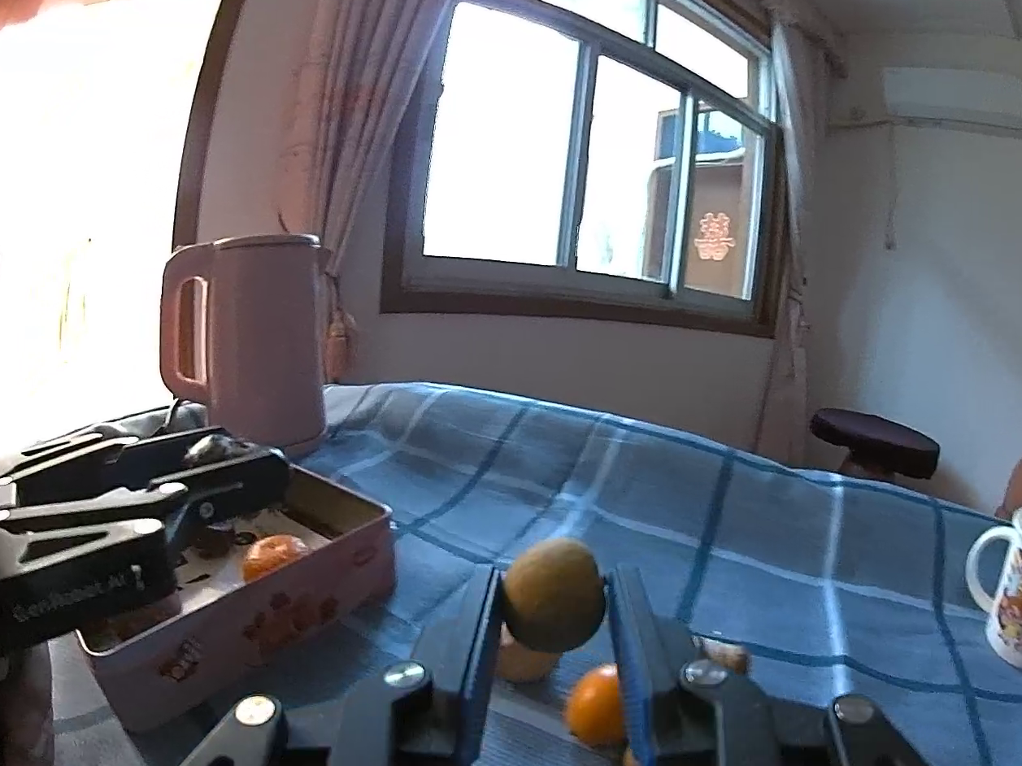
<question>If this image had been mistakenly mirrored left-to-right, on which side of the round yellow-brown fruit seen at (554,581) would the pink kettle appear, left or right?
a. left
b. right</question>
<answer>b.</answer>
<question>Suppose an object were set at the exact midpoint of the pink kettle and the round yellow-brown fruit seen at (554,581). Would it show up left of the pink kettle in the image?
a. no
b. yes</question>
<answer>a.</answer>
